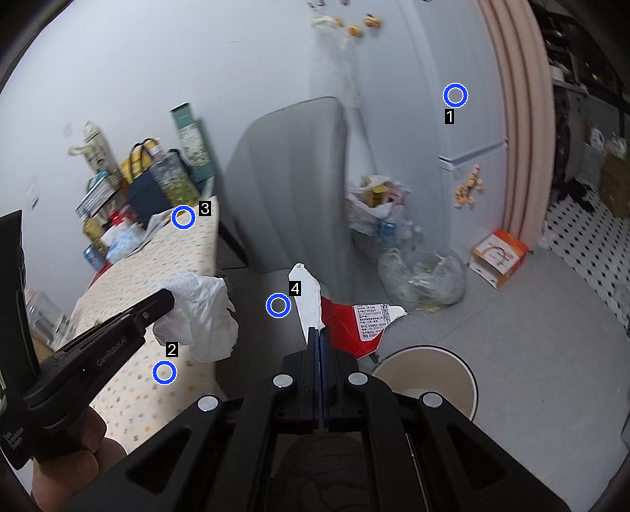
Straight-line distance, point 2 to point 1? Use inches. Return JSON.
{"answer_in": 38.1}
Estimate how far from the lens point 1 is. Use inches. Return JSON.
{"answer_in": 20.5}
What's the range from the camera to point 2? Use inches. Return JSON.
{"answer_in": 8.9}
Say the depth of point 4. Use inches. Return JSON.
{"answer_in": 26.4}
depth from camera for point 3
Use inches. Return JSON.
{"answer_in": 23.0}
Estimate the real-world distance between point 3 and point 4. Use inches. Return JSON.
{"answer_in": 14.3}
